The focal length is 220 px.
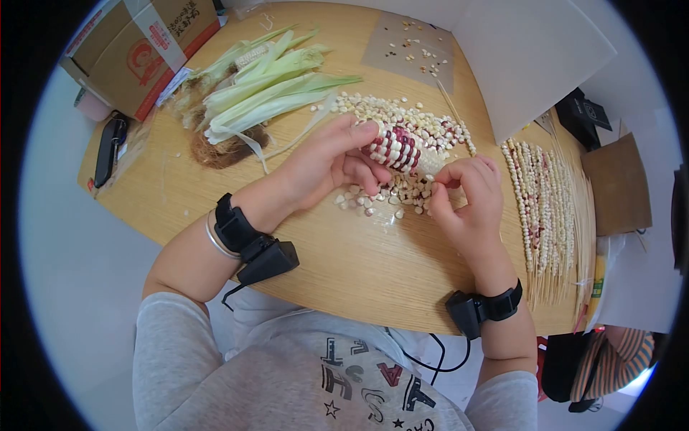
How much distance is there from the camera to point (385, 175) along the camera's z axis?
22.9 cm

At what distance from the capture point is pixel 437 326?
0.261m

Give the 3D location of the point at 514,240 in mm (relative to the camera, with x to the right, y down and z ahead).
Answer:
(262, 33, 290)

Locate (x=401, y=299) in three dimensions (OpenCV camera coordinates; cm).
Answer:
(6.0, 9.9, 26.2)

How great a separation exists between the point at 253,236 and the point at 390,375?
8.68 inches

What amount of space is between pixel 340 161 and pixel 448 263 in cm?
19.0

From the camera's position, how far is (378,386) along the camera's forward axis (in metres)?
0.207

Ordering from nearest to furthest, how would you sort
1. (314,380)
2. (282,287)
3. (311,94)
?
(314,380) < (282,287) < (311,94)

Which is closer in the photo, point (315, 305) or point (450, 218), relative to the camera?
point (450, 218)

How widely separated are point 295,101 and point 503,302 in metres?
0.374

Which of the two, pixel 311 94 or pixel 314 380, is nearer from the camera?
pixel 314 380

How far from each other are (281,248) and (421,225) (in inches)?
6.82

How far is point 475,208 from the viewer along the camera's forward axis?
18.0 centimetres

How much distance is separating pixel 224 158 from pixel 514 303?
41.4 cm

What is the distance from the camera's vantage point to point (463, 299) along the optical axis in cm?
23.0

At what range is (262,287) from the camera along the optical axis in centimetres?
24.9

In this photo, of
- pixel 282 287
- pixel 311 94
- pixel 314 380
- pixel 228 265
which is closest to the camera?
pixel 314 380

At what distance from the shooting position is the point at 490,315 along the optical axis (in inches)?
8.65

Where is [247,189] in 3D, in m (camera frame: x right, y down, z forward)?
(-0.104, -0.031, 0.197)

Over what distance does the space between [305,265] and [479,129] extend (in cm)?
34.5

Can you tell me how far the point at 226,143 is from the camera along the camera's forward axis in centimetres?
24.3

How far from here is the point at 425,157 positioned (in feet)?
0.726

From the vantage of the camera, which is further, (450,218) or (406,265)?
(406,265)
